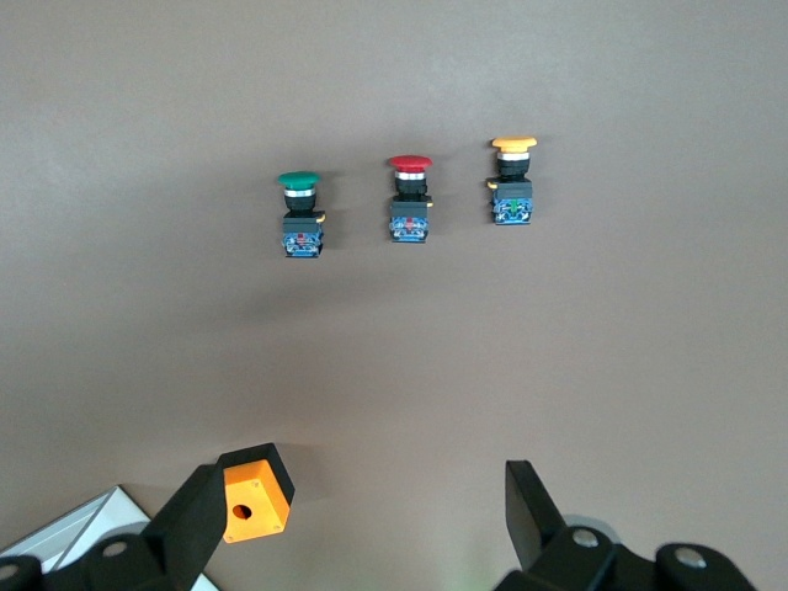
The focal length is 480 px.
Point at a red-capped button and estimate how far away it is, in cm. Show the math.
Location: (403, 163)
Endpoints: (390, 164), (431, 164)
Size in pixels = 431 − 390 = 41 px
True size ≈ 3.6 cm
Distance = focal length × true size ÷ size in pixels = 480 × 3.6 ÷ 41 = 42.1 cm
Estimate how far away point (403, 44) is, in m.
0.418
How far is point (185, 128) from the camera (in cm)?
44.6
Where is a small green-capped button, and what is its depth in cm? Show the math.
Location: (302, 179)
Endpoints: (278, 180), (318, 180)
Size in pixels = 318 − 278 = 40 px
True size ≈ 3.6 cm
Distance = focal length × true size ÷ size in pixels = 480 × 3.6 ÷ 40 = 43.2 cm
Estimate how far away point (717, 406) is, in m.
0.540
